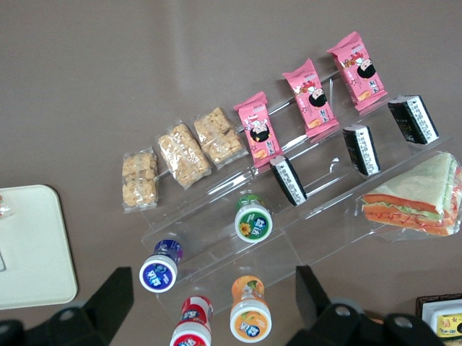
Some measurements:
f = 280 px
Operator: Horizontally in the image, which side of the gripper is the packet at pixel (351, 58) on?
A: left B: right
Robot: B: right
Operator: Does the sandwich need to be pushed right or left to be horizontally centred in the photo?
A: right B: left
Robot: B: left
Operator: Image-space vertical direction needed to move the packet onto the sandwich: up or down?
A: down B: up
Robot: A: down
